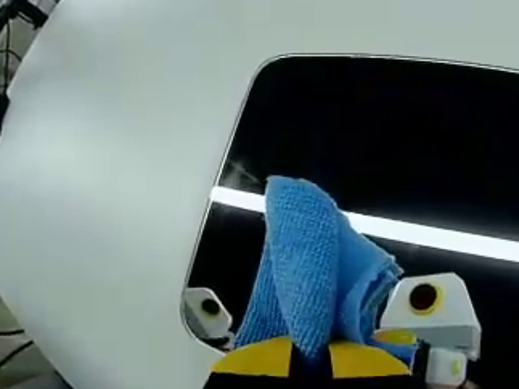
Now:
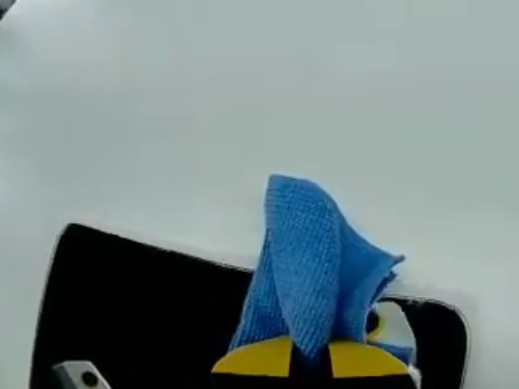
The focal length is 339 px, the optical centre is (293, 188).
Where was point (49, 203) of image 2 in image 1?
[229, 56]
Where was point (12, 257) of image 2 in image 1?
[169, 120]
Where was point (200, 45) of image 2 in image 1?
out of view
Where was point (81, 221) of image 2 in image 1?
[287, 59]
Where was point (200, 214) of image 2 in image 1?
[439, 37]
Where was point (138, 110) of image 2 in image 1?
out of view
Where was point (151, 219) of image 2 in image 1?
[386, 44]
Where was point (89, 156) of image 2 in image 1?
[282, 11]
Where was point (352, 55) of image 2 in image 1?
out of view
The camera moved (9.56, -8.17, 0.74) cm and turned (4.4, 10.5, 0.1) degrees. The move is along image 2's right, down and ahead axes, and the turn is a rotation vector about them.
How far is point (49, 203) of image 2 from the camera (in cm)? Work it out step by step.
Match in image 1: (229, 56)
Lens distortion: too large to triangulate
Depth ≈ 19.6 cm
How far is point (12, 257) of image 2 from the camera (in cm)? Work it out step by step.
Match in image 1: (169, 120)
Lens distortion: too large to triangulate
Depth ≈ 18.7 cm
